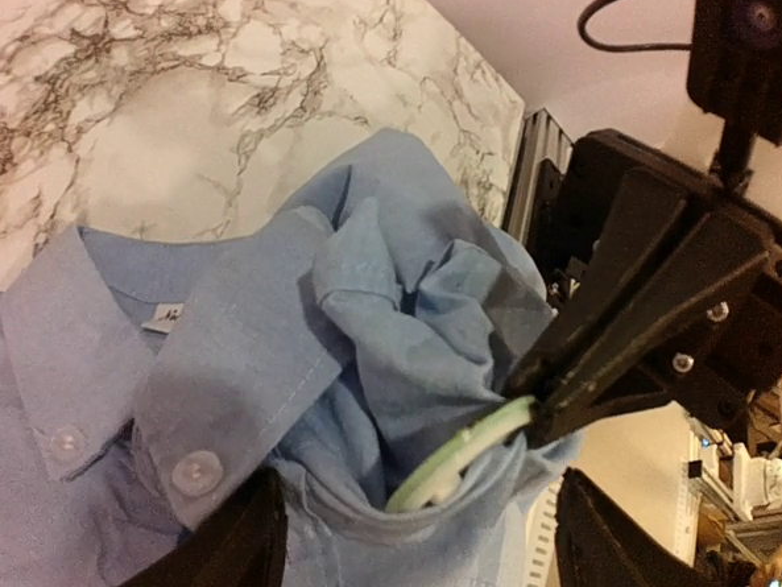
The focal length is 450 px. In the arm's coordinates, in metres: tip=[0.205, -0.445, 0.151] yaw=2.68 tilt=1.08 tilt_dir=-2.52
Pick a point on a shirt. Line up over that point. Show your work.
Shirt: pixel (344, 335)
Spot straight below the gripper: (419, 497)
Offset right in the image ~ -0.019 m
Offset up in the image ~ 0.035 m
Image right, in the arm's axes = (cos(yaw), sin(yaw)) = (cos(2.68), sin(2.68)) = (-0.895, 0.445)
Image up, in the arm's axes = (-sin(yaw), cos(yaw)) = (-0.445, -0.895)
Move = offset right * image right + offset up * image up = -0.019 * (-0.895, 0.445) + 0.035 * (-0.445, -0.895) = (0.001, -0.040) m
Goal = tip + move = (0.205, -0.445) + (0.001, -0.040) = (0.206, -0.485) m
Distance to move = sqrt(0.001**2 + (-0.040)**2) = 0.040 m
Lined up already (within 0.02 m)? 0.040 >= 0.02, so no
